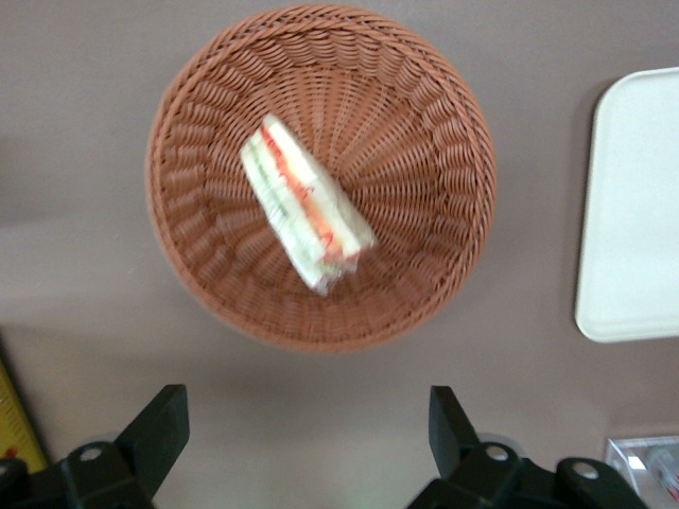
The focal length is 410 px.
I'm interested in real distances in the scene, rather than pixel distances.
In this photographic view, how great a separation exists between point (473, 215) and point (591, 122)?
5.75 inches

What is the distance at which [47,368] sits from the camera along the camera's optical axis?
18.52 inches

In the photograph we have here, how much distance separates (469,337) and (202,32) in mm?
394

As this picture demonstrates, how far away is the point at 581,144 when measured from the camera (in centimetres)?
37.7

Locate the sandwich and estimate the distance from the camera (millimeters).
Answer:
(306,205), 302 millimeters

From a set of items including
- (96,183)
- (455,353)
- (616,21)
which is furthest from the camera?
(455,353)

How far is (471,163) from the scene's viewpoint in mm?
337

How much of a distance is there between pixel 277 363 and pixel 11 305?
294 mm

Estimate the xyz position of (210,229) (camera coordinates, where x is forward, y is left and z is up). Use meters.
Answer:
(0.394, 0.126, 0.029)

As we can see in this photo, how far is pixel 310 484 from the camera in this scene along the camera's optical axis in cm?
52.7

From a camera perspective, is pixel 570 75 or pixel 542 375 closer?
pixel 570 75

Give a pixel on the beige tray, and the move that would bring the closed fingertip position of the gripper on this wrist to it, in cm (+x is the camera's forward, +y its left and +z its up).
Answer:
(636, 211), offset (23.2, -29.6, 9.9)

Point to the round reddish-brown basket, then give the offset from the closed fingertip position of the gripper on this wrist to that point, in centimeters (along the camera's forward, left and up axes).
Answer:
[170, 244], offset (19.7, 13.9, 6.6)

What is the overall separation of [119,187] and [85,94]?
85 millimetres

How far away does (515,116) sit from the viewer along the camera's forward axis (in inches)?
14.52

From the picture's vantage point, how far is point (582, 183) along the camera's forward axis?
38.9 cm

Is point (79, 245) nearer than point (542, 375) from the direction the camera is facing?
Yes

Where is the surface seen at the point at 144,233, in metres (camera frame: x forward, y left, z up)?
(0.413, 0.199, 0.026)

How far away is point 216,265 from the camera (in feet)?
1.298

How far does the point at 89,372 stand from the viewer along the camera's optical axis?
47.2 centimetres
